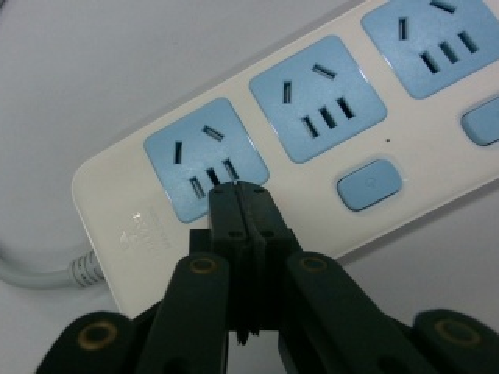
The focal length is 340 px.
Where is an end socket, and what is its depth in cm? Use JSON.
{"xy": [206, 165], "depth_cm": 11.7}
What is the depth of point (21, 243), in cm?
15.9
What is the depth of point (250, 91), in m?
0.118
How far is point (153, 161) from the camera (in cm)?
12.0
